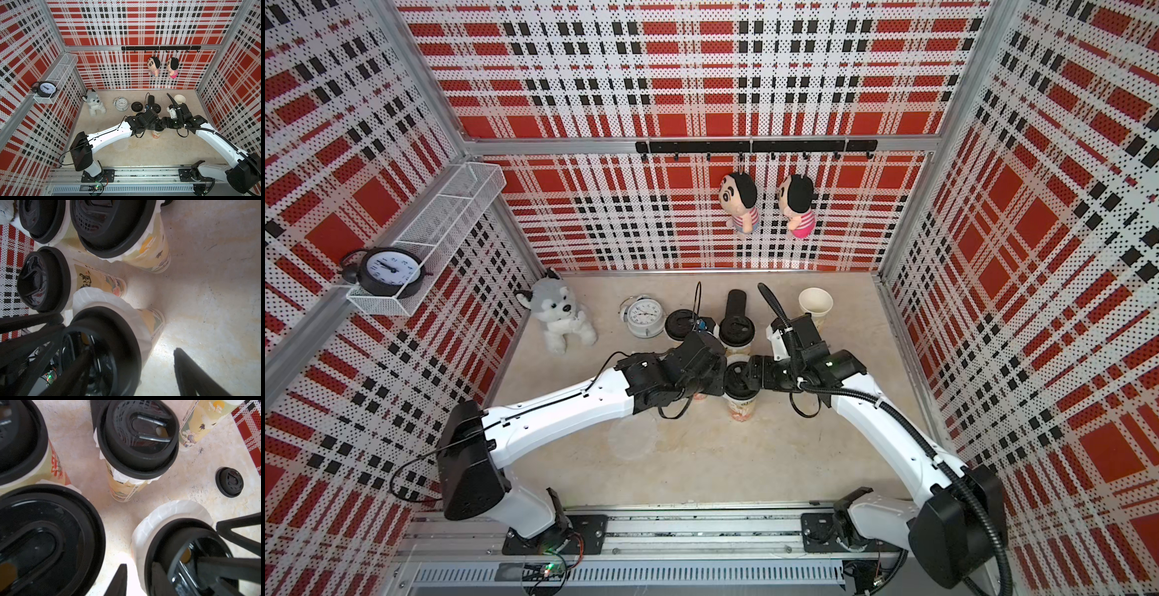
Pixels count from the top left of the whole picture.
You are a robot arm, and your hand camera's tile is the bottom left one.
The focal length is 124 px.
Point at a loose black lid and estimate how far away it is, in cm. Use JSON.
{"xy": [229, 481], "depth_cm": 35.8}
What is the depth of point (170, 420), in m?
0.125
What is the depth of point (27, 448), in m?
0.099
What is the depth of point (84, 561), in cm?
8.3
